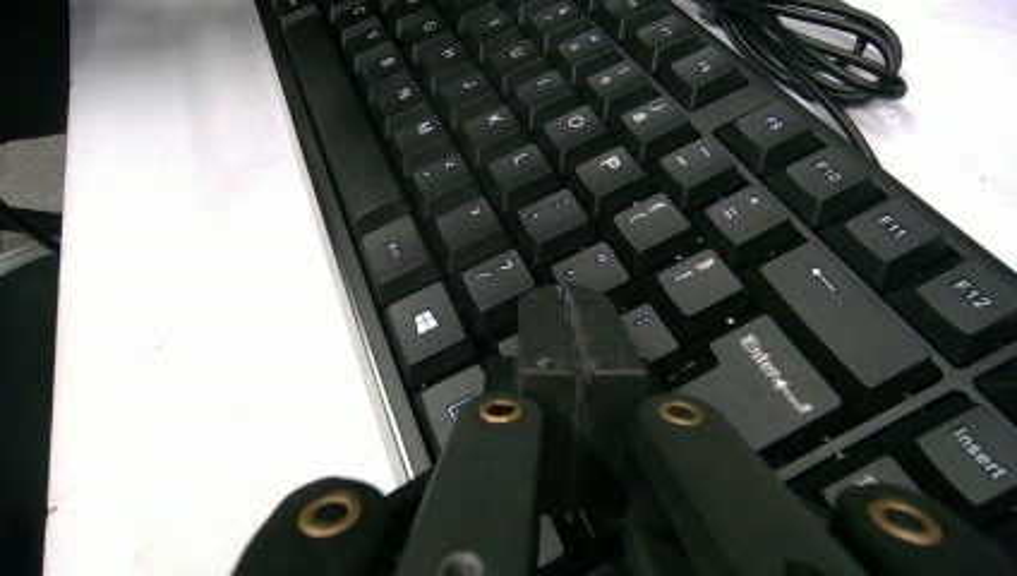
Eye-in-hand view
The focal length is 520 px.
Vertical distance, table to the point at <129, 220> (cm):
0
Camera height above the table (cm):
12
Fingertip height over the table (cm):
2
